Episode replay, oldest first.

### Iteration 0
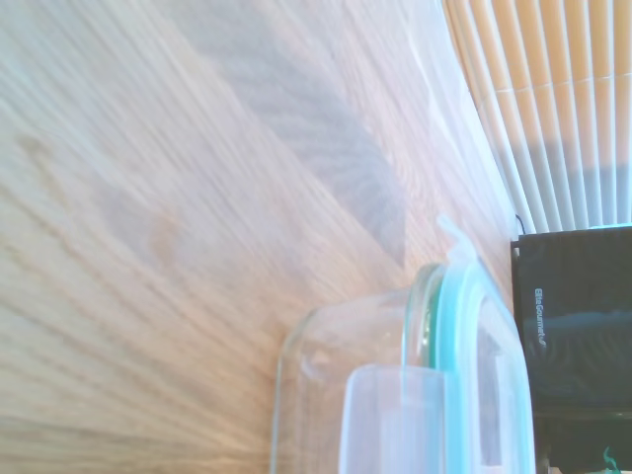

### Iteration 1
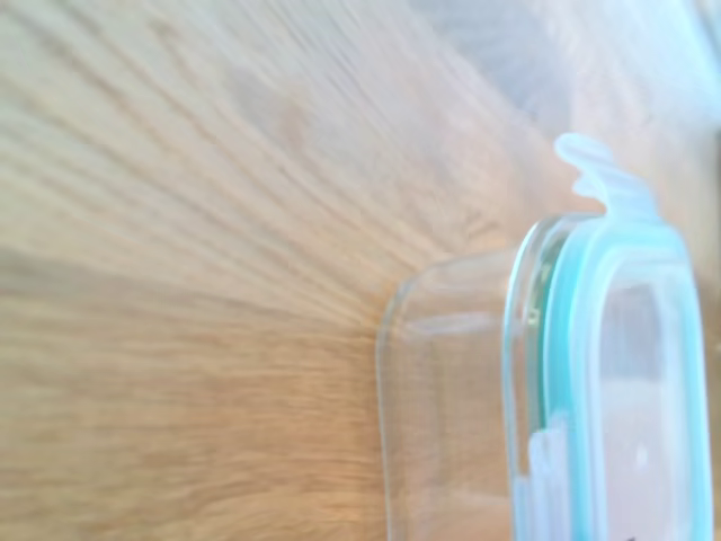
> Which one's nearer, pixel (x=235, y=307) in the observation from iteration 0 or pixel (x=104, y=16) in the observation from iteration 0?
Weighing pixel (x=235, y=307) in the observation from iteration 0 against pixel (x=104, y=16) in the observation from iteration 0 for camera distance, the nearer is pixel (x=104, y=16) in the observation from iteration 0.
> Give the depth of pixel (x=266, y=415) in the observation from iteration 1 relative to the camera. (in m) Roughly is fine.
The image puts pixel (x=266, y=415) in the observation from iteration 1 at a depth of 0.15 meters.

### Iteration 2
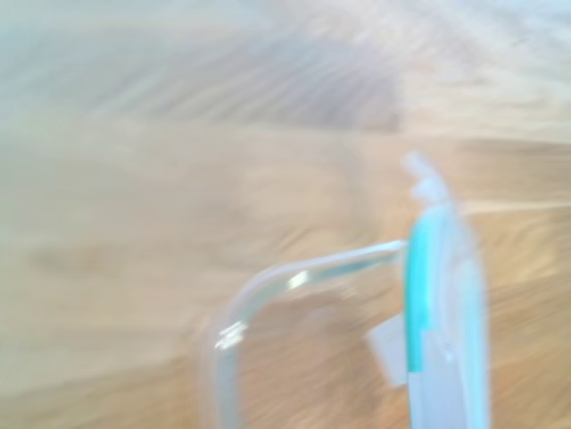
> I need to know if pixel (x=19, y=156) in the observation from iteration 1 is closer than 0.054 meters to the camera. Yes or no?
No
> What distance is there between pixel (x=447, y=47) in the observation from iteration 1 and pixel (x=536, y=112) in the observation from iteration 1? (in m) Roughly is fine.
Pixel (x=536, y=112) in the observation from iteration 1 lies at a distance from pixel (x=447, y=47) in the observation from iteration 1 of about 0.08 meters.
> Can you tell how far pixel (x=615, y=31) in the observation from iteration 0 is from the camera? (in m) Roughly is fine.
The range from the camera to pixel (x=615, y=31) in the observation from iteration 0 is 0.61 meters.
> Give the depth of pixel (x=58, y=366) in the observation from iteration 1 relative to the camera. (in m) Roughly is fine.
In camera coordinates, pixel (x=58, y=366) in the observation from iteration 1 has a depth of 0.11 meters.
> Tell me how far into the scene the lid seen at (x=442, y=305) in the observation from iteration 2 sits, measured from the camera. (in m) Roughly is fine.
The lid seen at (x=442, y=305) in the observation from iteration 2 appears at a camera distance of 0.33 meters.
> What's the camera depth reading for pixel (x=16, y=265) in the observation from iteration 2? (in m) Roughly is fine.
The image puts pixel (x=16, y=265) in the observation from iteration 2 at a depth of 0.20 meters.
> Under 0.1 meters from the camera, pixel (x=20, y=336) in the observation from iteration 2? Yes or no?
No
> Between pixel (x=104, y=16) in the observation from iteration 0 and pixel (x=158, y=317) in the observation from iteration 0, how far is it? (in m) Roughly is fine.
A straight line from pixel (x=158, y=317) in the observation from iteration 0 to pixel (x=104, y=16) in the observation from iteration 0 would be 0.07 meters long.
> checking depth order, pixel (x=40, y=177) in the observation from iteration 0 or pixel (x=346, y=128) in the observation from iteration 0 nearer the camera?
Of pixel (x=40, y=177) in the observation from iteration 0 and pixel (x=346, y=128) in the observation from iteration 0, the shallower in depth is pixel (x=40, y=177) in the observation from iteration 0.
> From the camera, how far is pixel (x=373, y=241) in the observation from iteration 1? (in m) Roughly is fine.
The camera is separated from pixel (x=373, y=241) in the observation from iteration 1 by 0.19 meters.
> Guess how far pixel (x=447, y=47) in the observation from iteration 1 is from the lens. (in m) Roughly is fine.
In camera coordinates, pixel (x=447, y=47) in the observation from iteration 1 has a depth of 0.23 meters.
